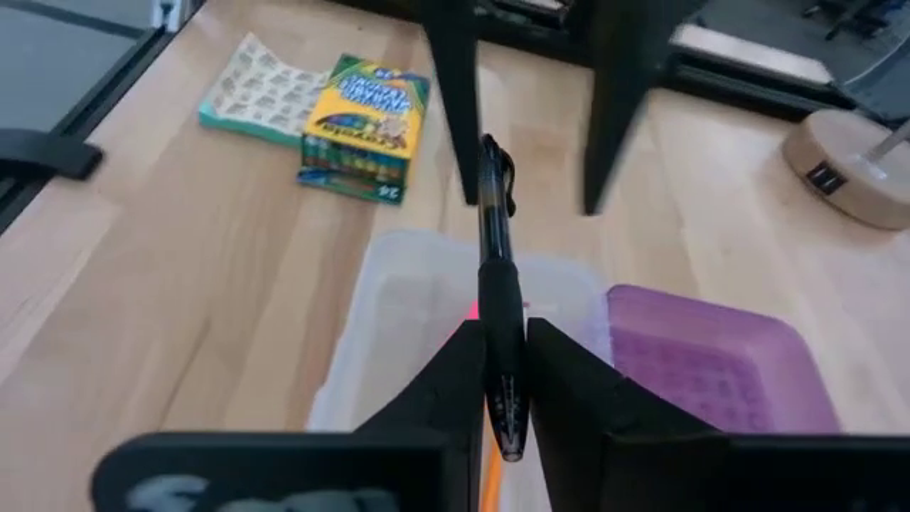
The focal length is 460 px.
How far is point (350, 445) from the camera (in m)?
0.035
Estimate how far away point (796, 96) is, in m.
0.517
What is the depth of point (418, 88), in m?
0.344
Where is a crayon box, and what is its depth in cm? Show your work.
Location: (361, 128)
Endpoints: (310, 116), (418, 141)
Apparent size = √((418 - 310)² + (141 - 116)²) = 111 px
Actual size ≈ 7.2 cm
Depth = focal length · actual size / apparent size = 460 · 7.2 / 111 = 29.8 cm
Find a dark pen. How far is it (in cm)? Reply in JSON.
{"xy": [501, 307], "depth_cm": 10.6}
